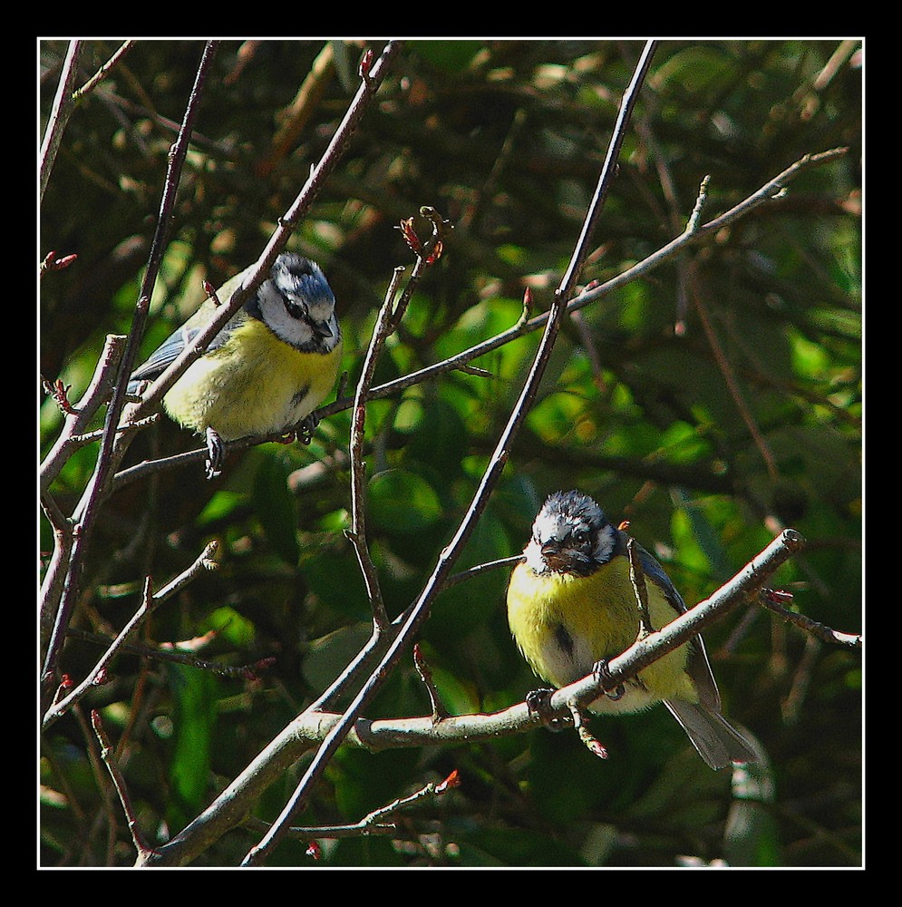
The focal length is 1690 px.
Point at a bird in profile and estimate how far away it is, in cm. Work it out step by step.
Position in the image: (256, 359)
Edges: (179, 424), (330, 290)
Size in pixels = sqrt((330 - 179)^2 + (424 - 290)^2) = 202 px
Physical size: about 7.2 cm
Distance = focal length * physical size / size in pixels = 1690 * 7.2 / 202 = 60.2 cm
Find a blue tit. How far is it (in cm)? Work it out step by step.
Position in the image: (606, 624)
Edges: (532, 529), (733, 760)
Size in pixels = sqrt((733 - 532)^2 + (760 - 529)^2) = 306 px
Physical size: about 10.0 cm
Distance = focal length * physical size / size in pixels = 1690 * 10.0 / 306 = 55.2 cm
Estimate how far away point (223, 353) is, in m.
0.607
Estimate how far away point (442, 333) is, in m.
0.679
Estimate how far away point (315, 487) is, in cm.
66.7
